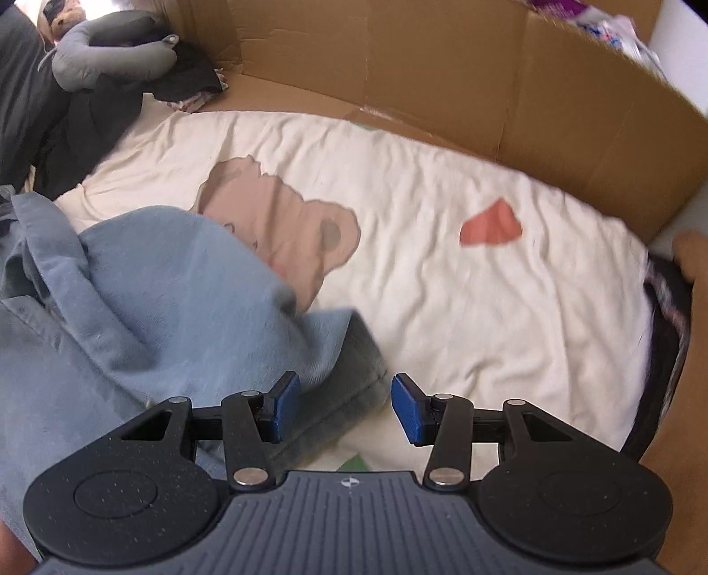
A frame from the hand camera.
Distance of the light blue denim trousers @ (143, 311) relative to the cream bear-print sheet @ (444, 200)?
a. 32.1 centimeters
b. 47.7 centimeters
a
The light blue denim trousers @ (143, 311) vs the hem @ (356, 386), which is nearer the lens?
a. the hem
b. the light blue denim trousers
a
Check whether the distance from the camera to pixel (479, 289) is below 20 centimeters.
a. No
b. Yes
a
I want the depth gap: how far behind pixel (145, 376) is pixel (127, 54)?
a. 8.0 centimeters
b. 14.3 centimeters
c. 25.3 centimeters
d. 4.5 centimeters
b
